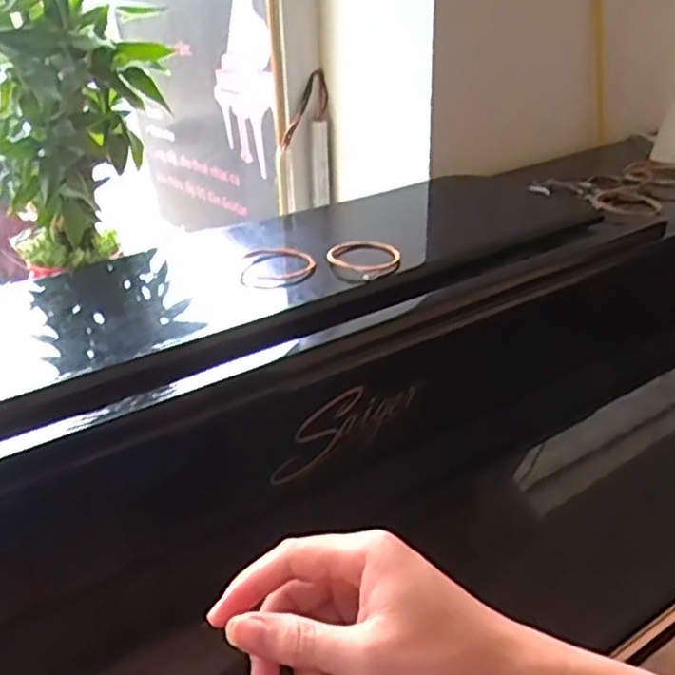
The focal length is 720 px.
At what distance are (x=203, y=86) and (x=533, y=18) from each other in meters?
0.717

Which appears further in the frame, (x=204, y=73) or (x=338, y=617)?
(x=204, y=73)

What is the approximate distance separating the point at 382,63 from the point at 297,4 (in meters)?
0.137

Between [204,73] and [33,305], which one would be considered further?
[204,73]

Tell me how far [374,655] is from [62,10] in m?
0.553

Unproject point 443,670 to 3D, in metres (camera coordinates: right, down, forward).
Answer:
(0.046, 0.144, 0.310)

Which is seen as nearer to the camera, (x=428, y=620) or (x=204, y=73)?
(x=428, y=620)

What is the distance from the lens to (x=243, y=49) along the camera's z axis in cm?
120.8

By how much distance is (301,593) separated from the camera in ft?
1.166

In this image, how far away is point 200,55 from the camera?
1.365m

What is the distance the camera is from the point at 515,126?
1.009 metres

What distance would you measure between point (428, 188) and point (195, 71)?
2.688 ft

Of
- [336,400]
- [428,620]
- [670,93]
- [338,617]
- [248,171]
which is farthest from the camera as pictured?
[248,171]

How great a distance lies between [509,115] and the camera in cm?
100.9

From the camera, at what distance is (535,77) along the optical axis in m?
0.940

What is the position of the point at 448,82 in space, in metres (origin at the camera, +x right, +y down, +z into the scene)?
(0.163, -0.375, 1.053)

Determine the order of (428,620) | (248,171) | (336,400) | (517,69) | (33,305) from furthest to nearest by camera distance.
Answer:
(248,171) → (517,69) → (33,305) → (336,400) → (428,620)

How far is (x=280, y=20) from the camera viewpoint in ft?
2.713

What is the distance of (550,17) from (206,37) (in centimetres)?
68.8

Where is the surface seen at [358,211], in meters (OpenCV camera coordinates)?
(0.025, -0.147, 0.834)

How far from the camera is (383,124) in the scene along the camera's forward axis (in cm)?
80.6

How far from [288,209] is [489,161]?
34.3 centimetres

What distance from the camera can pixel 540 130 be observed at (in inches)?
38.70
